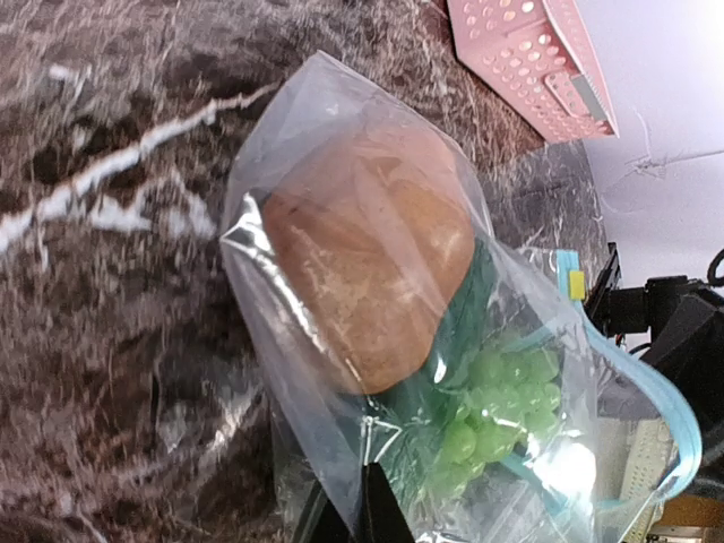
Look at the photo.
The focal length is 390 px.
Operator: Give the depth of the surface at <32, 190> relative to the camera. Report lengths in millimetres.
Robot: 86 mm.
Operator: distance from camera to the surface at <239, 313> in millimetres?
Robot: 131 mm.
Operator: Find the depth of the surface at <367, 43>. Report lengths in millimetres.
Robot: 193 mm.
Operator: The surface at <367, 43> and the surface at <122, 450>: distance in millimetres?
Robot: 222 mm.
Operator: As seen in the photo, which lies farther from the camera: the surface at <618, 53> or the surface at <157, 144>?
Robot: The surface at <618, 53>.
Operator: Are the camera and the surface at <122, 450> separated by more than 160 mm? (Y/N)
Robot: N.
